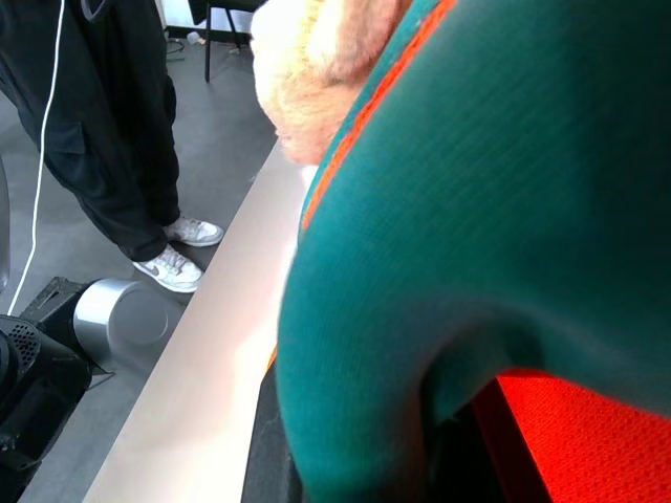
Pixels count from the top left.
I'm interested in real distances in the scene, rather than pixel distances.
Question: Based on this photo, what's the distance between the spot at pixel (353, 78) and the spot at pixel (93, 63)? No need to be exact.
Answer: 0.94 metres

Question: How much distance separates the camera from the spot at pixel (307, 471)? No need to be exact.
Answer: 0.06 metres

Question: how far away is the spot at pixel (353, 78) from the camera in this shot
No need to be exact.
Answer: 0.09 metres

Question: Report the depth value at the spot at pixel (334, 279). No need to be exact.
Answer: 0.05 metres

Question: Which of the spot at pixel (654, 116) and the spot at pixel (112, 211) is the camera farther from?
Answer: The spot at pixel (112, 211)

